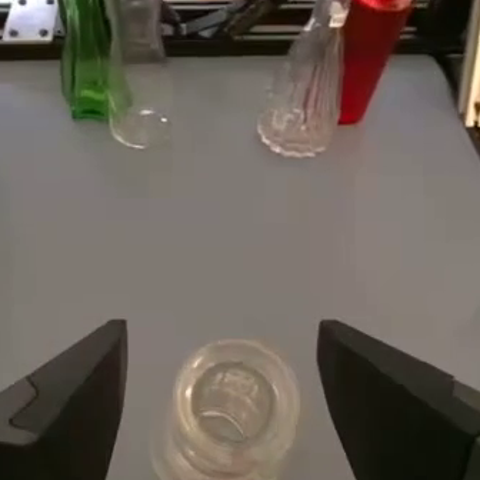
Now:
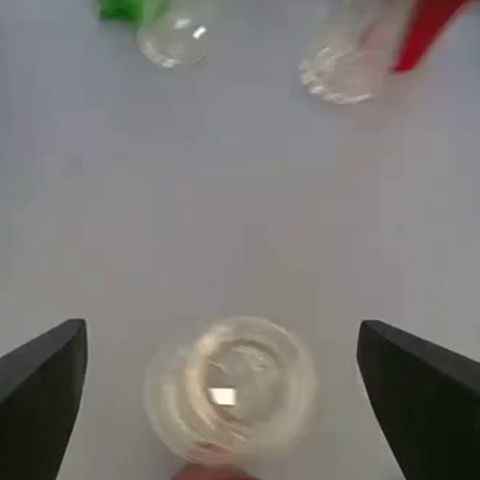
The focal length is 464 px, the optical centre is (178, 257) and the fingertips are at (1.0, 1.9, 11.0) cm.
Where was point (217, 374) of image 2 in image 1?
[209, 402]
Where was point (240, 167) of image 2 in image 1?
[218, 226]
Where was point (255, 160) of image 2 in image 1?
[231, 218]
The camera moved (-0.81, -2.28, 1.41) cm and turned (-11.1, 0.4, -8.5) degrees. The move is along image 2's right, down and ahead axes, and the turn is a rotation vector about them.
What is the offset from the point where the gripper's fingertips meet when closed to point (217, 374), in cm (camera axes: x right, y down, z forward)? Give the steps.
Same point in image 1: (209, 402)
Lens distortion: small
Corrected for the turn = (209, 402) rotated by (11.1, -0.4, 8.5) degrees = (190, 311)
Parallax in y = 311 - 374 = -63 px
Pixels from centre = 311 - 257 = 54 px
Depth = (focal length * move down - pixels from centre * move ahead) / parallax = (464 * (-2.28) - 54 * 1.41) / (-63) = (-1057.92 - 76.14) / (-63) = -1134.06 / (-63) = 18.0 cm
Right of the camera = (x - centre x) * depth / focal length = (217 - 178) * 18.0 / 464 = 1.5 cm
Down from the camera = (y - centre y) * depth / focal length = (374 - 257) * 18.0 / 464 = 4.5 cm
Offset = (right, down, depth) - fingertips = (1.5, 4.5, 18.0) - (1.0, 1.9, 11.0) = (0.5, 2.6, 7.0) cm
Would closing now pinch that exact spot? no
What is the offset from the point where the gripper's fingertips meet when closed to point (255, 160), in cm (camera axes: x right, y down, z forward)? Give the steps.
Same point in image 1: (231, 218)
Lens distortion: small
Corrected for the turn = (231, 218) rotated by (11.1, -0.4, 8.5) degrees = (242, 134)
Parallax in y = 134 - 160 = -26 px
Pixels from centre = 134 - 257 = -123 px
Depth = (focal length * move down - pixels from centre * move ahead) / parallax = (464 * (-2.28) - (-123) * 1.41) / (-26) = (-1057.92 - (-173.43)) / (-26) = -884.49 / (-26) = 34.0 cm
Right of the camera = (x - centre x) * depth / focal length = (255 - 178) * 34.0 / 464 = 5.6 cm
Down from the camera = (y - centre y) * depth / focal length = (160 - 257) * 34.0 / 464 = -7.1 cm
Offset = (right, down, depth) - fingertips = (5.6, -7.1, 34.0) - (1.0, 1.9, 11.0) = (4.6, -9.0, 23.0) cm
Would closing now pinch that exact spot? no
